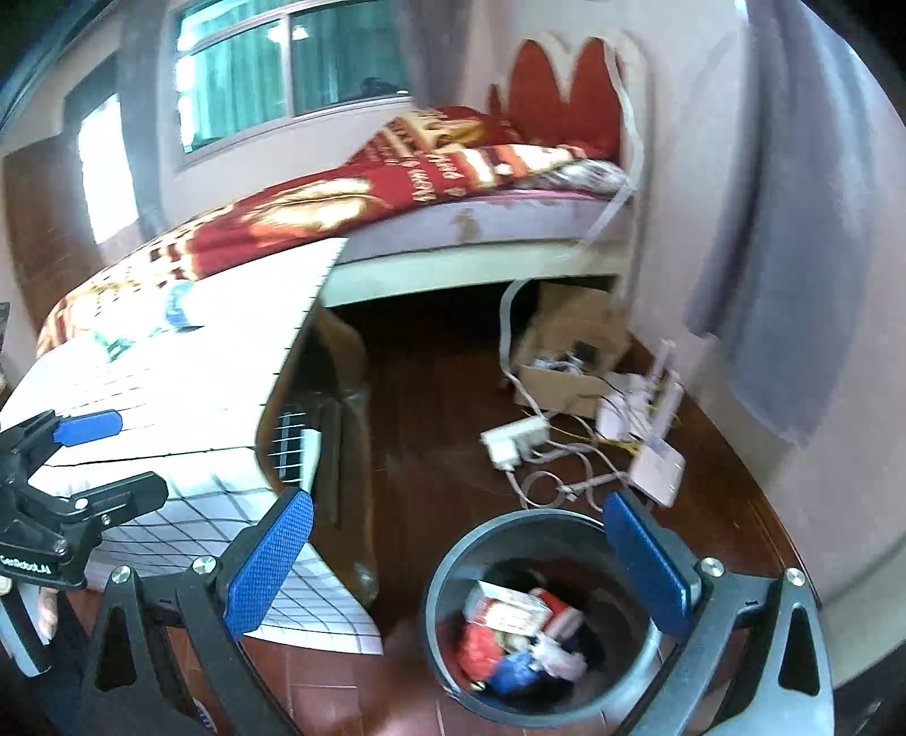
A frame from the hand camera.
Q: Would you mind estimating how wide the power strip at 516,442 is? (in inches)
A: 3.4
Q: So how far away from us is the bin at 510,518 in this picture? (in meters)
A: 0.358
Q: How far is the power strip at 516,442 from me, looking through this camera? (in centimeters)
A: 69.4
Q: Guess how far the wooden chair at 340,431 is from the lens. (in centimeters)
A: 69.1
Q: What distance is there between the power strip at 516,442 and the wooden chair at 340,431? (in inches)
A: 14.2
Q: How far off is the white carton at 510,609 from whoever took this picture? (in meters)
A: 0.389
